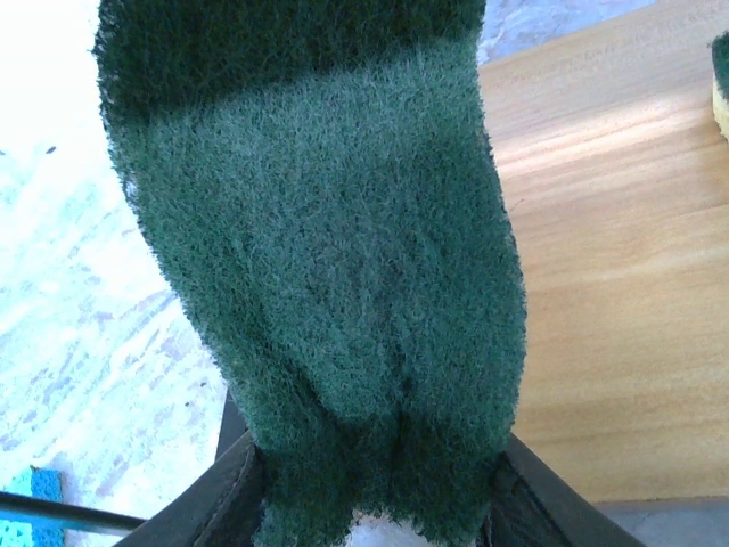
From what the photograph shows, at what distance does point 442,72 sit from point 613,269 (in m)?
0.094

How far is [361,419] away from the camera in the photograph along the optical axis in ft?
0.278

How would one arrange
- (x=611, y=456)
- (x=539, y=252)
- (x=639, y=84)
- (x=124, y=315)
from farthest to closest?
(x=124, y=315)
(x=639, y=84)
(x=539, y=252)
(x=611, y=456)

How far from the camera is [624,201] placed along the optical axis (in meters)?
0.146

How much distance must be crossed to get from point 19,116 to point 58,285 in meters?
0.367

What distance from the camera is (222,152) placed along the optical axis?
0.072 m

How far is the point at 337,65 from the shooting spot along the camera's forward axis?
7.0 centimetres

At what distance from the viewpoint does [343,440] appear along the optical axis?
0.086 meters

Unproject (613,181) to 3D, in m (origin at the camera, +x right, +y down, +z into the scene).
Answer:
(0.084, -0.032, 0.152)

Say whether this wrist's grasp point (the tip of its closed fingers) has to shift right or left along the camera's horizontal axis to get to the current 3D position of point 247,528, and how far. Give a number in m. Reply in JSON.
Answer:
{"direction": "left", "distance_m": 0.022}

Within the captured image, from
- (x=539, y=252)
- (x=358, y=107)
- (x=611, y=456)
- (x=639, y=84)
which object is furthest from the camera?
(x=639, y=84)

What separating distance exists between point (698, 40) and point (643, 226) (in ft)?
0.310

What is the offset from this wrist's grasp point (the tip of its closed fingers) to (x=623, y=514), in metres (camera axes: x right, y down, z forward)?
(0.062, 0.025, 0.015)

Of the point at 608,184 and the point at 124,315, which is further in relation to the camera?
the point at 124,315

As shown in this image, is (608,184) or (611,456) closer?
(611,456)

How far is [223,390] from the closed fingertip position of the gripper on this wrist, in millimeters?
109

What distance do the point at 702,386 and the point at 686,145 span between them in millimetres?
85

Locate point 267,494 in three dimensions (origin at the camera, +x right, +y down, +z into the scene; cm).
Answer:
(-1.8, 4.0, 8.0)

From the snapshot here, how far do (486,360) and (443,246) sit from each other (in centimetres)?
2.1

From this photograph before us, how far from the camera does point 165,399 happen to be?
0.193 meters

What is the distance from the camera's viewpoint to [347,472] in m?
0.087

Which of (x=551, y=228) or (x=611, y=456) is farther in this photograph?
(x=551, y=228)

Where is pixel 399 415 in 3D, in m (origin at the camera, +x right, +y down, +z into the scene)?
(0.006, 0.027, 0.084)

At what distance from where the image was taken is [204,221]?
74mm

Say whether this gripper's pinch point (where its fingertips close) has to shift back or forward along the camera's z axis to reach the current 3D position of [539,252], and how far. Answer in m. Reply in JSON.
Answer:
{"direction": "forward", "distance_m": 0.053}

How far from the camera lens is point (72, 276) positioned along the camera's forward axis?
0.942ft

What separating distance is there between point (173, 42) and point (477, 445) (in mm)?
83
